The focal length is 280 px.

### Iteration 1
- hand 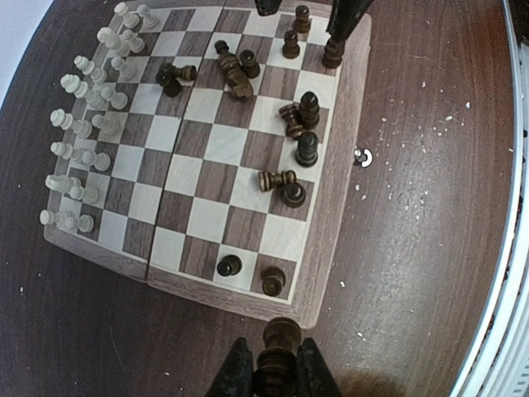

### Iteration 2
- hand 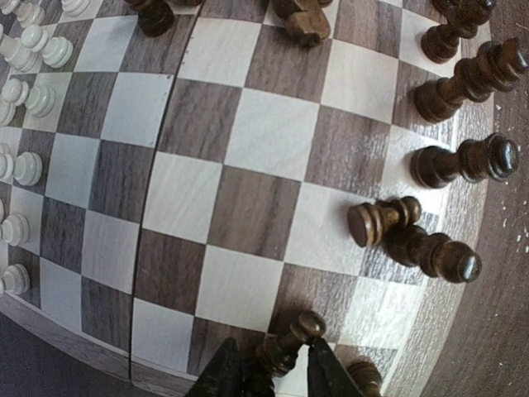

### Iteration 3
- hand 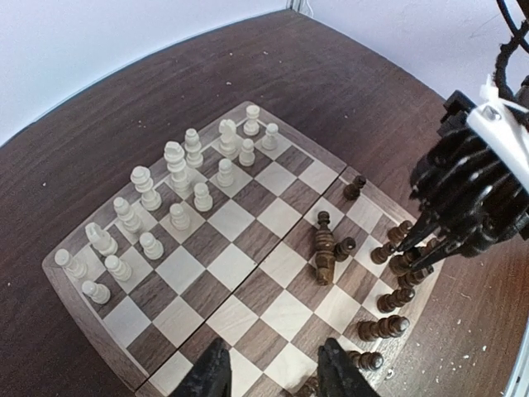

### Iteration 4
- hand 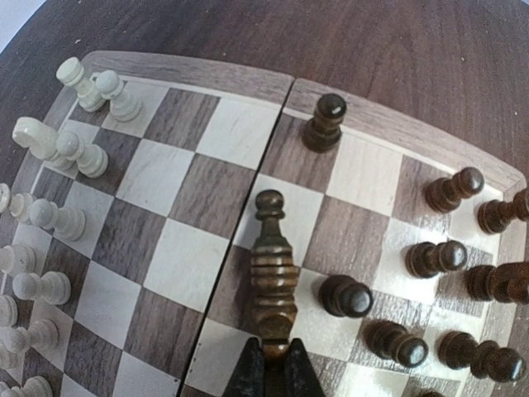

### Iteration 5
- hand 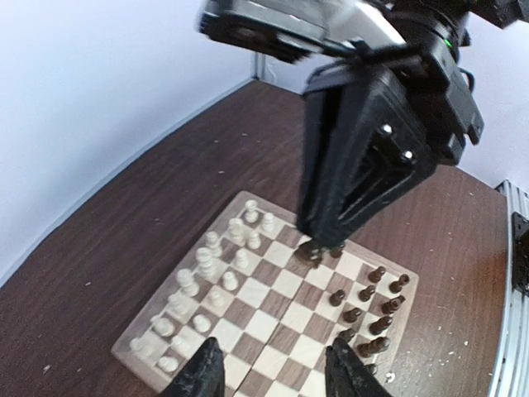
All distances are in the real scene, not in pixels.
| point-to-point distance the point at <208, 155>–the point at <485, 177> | 0.655 m |
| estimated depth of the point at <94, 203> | 0.411 m |
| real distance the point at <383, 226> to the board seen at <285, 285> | 0.198 m |
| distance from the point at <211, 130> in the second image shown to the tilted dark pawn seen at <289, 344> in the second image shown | 0.083 m |
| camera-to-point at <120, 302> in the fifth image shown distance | 0.316 m |
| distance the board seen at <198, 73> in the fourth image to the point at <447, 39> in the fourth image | 0.198 m |
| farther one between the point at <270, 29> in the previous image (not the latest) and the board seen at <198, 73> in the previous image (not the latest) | the point at <270, 29> in the previous image (not the latest) |
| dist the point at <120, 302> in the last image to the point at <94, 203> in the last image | 0.191 m |
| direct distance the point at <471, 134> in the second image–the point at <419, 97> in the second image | 0.032 m |
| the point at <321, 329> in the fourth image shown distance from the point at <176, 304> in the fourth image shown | 0.057 m |
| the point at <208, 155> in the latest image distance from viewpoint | 0.496 m |
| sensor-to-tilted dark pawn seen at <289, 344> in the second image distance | 0.090 m |
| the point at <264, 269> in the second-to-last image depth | 0.089 m |
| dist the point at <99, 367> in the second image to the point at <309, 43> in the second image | 0.176 m |
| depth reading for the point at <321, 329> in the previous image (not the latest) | 0.098 m |
